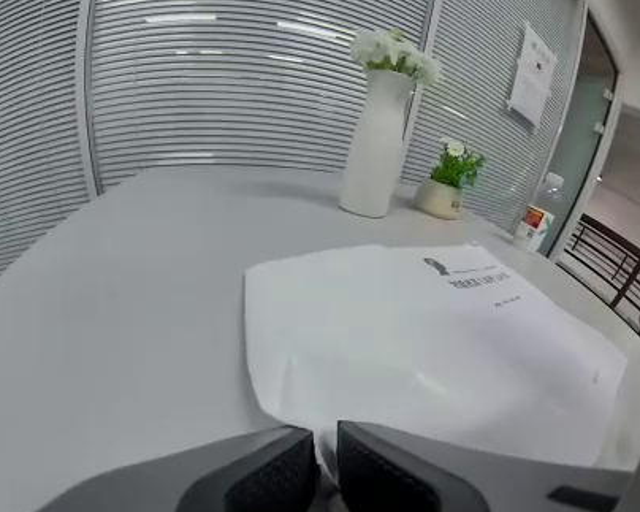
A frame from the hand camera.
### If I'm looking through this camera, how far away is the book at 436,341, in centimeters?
15.4 cm

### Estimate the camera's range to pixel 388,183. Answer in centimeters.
41.9 cm

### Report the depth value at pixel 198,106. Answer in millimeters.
677 mm

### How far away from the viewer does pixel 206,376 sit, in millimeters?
117 mm

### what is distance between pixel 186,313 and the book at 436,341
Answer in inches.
7.3 in

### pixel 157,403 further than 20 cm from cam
No

